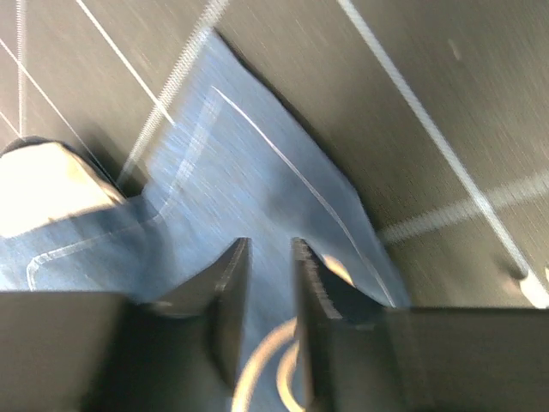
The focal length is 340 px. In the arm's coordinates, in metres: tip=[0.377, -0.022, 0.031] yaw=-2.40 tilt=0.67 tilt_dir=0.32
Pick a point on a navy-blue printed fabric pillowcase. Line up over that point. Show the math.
Navy-blue printed fabric pillowcase: pixel (249, 172)
Spot straight below the gripper: (290, 227)
Gap right in the image ≈ -0.024 m
Gap up in the image ≈ 0.022 m
Image right, in the arm's axes = (cos(yaw), sin(yaw)) = (cos(-2.40), sin(-2.40)) = (-0.737, -0.675)
Image up, in the arm's axes = (-sin(yaw), cos(yaw)) = (0.675, -0.737)
Move = gap right × image right + gap up × image up = -0.024 × (-0.737, -0.675) + 0.022 × (0.675, -0.737) = (0.033, 0.000) m
Target = tip + move = (0.377, -0.022) + (0.033, 0.000) = (0.410, -0.022) m
Distance to move = √(0.033² + 0.000²) = 0.033 m
Lined up before moving (within 0.02 m)? 0.033 ≥ 0.02, so no
